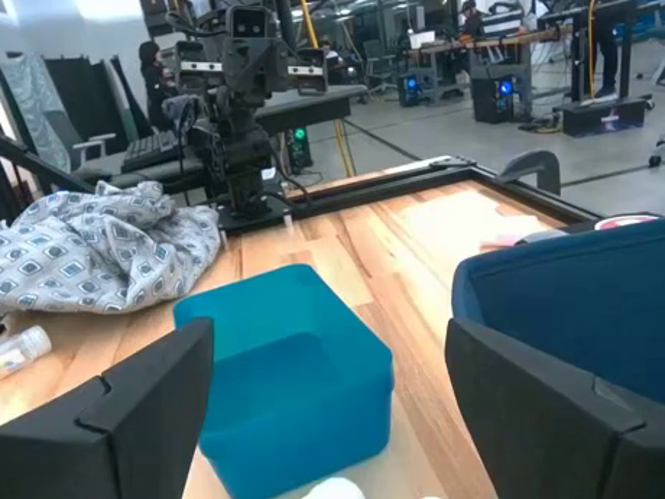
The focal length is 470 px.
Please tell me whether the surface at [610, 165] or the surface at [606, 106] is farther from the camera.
surface at [606, 106]
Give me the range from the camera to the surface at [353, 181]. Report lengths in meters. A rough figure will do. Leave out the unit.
0.86
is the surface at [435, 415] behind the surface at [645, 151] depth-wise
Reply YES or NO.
NO
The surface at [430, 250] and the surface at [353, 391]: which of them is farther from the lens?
surface at [430, 250]
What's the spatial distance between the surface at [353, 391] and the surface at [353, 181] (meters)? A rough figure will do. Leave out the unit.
0.62
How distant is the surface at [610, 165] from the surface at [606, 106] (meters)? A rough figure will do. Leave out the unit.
0.82
